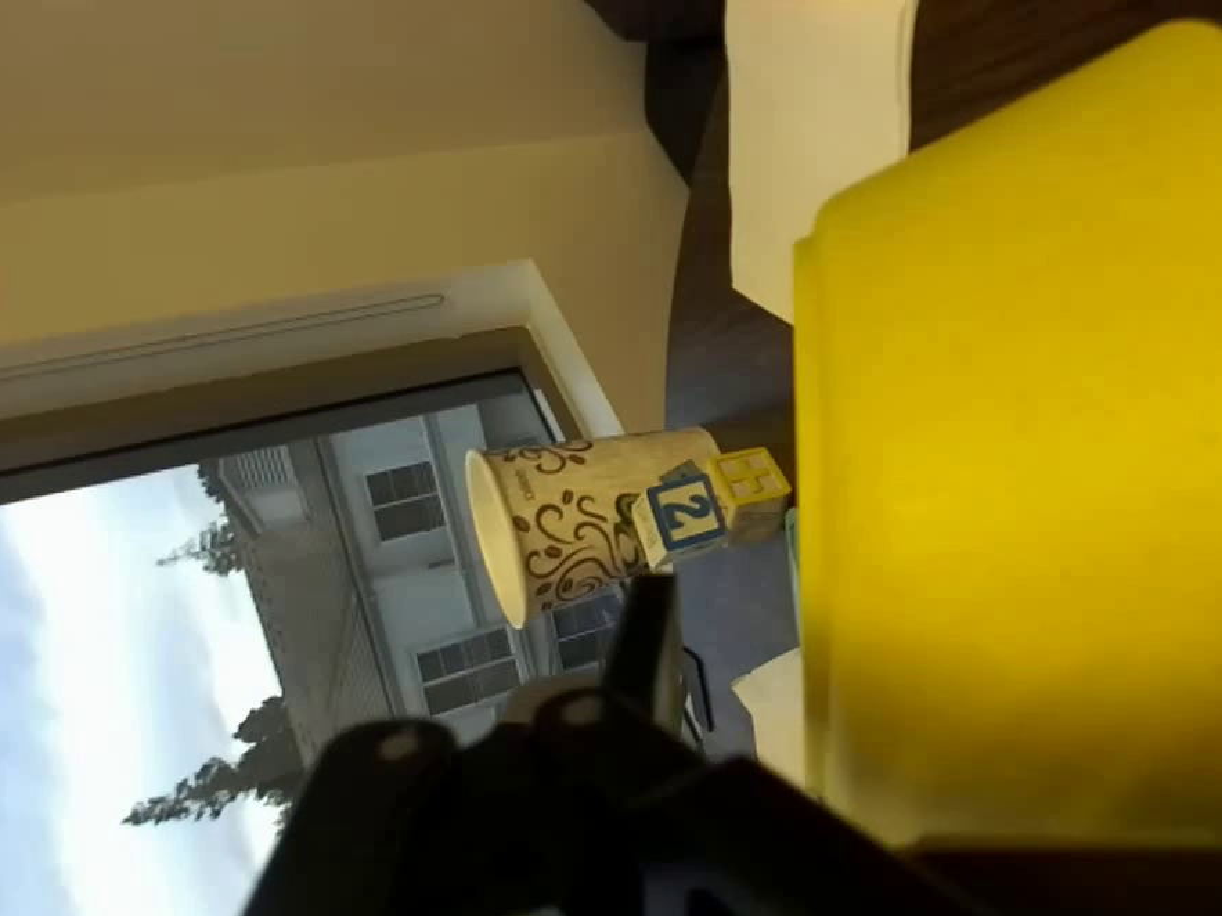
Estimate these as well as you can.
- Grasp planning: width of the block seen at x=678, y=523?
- 0.04 m
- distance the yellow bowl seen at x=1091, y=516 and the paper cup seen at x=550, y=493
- 0.36 m
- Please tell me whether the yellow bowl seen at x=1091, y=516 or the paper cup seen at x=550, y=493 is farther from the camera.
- the paper cup
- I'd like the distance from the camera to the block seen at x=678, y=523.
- 0.44 m
